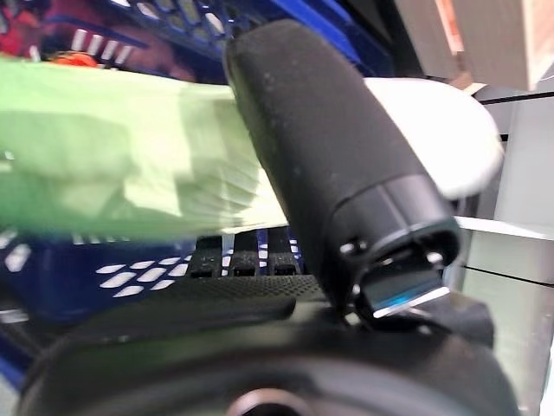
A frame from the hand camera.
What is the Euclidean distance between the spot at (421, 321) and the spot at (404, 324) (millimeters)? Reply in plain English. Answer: The spot at (421, 321) and the spot at (404, 324) sit about 3 mm from each other.
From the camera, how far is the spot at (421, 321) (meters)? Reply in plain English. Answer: Looking through the camera, the spot at (421, 321) is about 0.055 m away.
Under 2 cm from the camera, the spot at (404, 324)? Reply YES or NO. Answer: NO.
